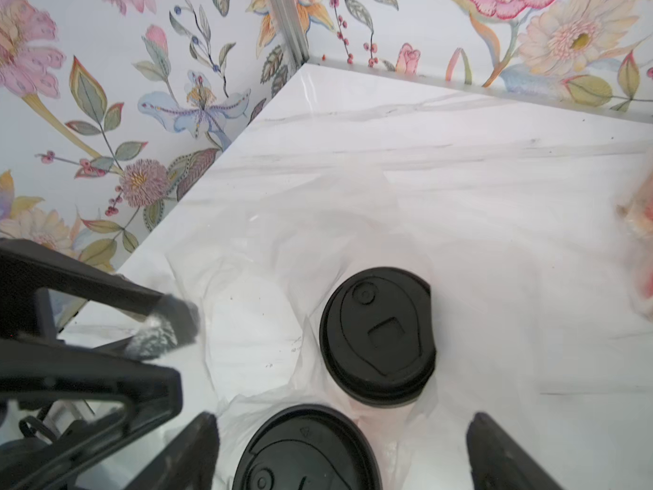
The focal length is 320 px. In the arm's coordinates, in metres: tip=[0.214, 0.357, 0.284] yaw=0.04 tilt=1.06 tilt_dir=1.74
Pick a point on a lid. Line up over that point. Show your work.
Lid: pixel (308, 487)
Where the gripper would land: (401, 464)
Error right in the picture ≈ -0.040 m
Error up in the picture ≈ -0.015 m
Picture right, in the arm's axes = (cos(yaw), sin(yaw)) = (cos(0.04), sin(0.04)) = (0.999, 0.040)
Picture up, in the arm's axes = (-sin(yaw), cos(yaw)) = (-0.040, 0.999)
Move = error right * picture right + error up * picture up = -0.040 * (0.999, 0.040) + (-0.015) * (-0.040, 0.999) = (-0.039, -0.017) m
New position = tip + move = (0.214, 0.357) + (-0.039, -0.017) = (0.175, 0.340) m
Length of the move = sqrt((-0.039)^2 + (-0.017)^2) = 0.043 m
Lined up before the move (within 0.02 m)? 0.043 >= 0.02, so no
